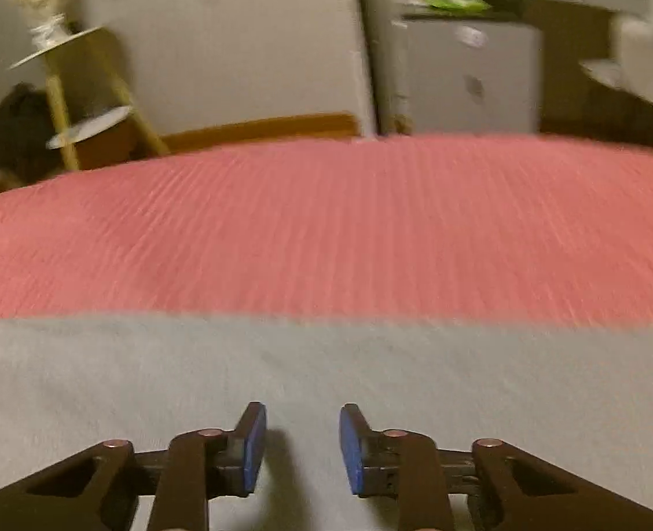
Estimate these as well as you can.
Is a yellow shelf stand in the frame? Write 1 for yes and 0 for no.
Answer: 1
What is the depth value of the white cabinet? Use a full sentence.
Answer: The distance between the lens and the white cabinet is 1.2m.
